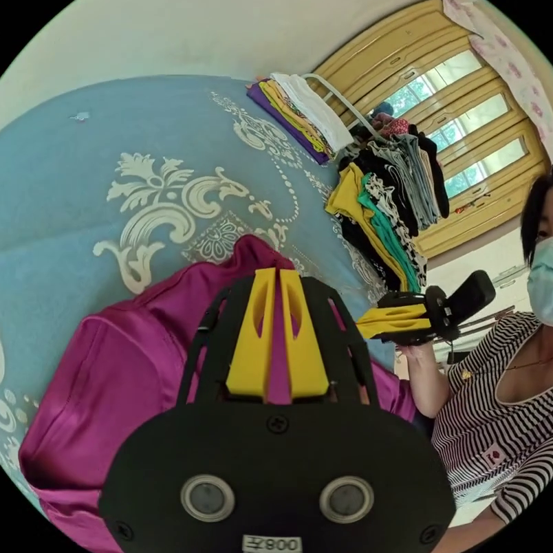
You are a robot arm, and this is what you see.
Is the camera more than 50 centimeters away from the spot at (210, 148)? Nope
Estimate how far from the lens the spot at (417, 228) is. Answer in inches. Estimated at 30.6 inches.
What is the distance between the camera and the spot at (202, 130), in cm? I'd estimate 32.7 centimeters.
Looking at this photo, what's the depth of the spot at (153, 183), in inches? It's roughly 8.8 inches from the lens.
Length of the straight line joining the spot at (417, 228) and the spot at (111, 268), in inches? They're about 42.8 inches apart.
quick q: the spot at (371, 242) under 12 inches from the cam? Nope
